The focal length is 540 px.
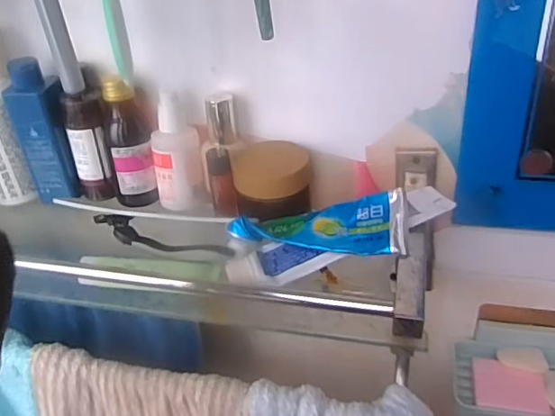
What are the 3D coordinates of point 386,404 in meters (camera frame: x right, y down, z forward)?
(0.095, 0.170, 0.463)

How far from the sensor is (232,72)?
1.623 feet

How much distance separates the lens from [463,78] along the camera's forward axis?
1.438 feet

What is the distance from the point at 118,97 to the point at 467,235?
35.0cm

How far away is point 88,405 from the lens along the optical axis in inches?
21.08

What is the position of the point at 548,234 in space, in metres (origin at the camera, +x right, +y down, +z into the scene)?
(0.249, 0.024, 0.492)

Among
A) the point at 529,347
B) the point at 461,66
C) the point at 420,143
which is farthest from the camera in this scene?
the point at 529,347

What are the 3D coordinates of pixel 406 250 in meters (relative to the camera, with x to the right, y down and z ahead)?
(0.095, 0.032, 0.394)

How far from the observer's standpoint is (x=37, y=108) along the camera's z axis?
489 mm

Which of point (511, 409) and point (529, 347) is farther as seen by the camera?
point (529, 347)

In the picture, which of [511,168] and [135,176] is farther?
[135,176]

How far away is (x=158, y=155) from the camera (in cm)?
50.3

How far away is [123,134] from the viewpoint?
19.86 inches

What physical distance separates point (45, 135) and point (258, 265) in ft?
0.826

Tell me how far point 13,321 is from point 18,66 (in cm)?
29.5

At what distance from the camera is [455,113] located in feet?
1.493

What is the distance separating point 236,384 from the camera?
1.596ft

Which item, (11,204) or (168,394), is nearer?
(168,394)

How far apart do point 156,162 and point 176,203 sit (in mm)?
43

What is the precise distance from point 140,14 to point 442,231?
1.125 feet

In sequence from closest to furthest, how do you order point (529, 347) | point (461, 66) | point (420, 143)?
point (461, 66) < point (420, 143) < point (529, 347)

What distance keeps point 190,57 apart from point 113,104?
0.272 ft

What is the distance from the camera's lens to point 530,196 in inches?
18.60
